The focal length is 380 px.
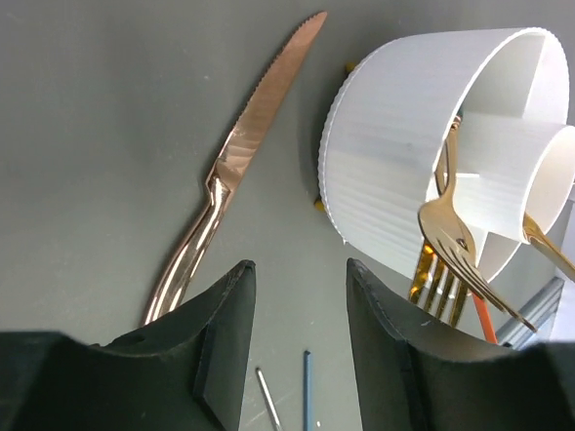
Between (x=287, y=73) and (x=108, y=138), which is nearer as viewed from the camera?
(x=108, y=138)

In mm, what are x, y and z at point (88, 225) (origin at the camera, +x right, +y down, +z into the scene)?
(-92, 5, 178)

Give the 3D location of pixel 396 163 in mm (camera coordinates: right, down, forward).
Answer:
(52, -25, 179)

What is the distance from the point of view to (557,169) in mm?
200

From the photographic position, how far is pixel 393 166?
18.1 centimetres

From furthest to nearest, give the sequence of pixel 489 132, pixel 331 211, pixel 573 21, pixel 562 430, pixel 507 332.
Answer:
pixel 507 332 > pixel 573 21 > pixel 331 211 > pixel 489 132 > pixel 562 430

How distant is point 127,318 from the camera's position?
204mm

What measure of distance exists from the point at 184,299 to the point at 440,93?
6.82 inches

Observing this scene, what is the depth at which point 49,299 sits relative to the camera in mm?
178

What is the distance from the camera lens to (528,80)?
0.207 meters

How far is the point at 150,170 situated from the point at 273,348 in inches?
6.44

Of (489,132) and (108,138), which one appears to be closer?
(108,138)

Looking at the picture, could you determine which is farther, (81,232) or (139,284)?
(139,284)

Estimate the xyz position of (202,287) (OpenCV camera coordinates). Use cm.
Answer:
(-5.0, 4.3, 22.7)

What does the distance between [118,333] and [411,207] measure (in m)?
0.165

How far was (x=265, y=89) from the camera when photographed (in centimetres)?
20.8

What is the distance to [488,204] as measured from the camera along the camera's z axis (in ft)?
0.612

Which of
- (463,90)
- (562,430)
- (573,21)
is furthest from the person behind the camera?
(573,21)

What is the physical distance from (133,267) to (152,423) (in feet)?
0.495

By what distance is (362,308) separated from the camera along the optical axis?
0.362 feet

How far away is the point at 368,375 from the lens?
0.102 m

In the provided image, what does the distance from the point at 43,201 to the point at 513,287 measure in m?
0.610

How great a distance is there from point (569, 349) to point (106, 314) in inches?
8.10
